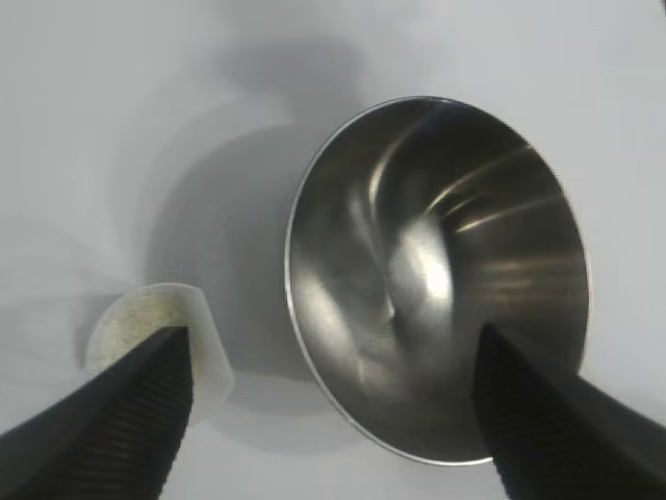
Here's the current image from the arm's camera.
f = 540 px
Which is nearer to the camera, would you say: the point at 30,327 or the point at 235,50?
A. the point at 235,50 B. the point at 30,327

B

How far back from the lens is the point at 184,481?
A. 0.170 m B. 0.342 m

B

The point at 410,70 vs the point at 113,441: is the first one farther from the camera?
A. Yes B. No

A

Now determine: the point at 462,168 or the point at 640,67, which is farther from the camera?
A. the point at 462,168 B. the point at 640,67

B

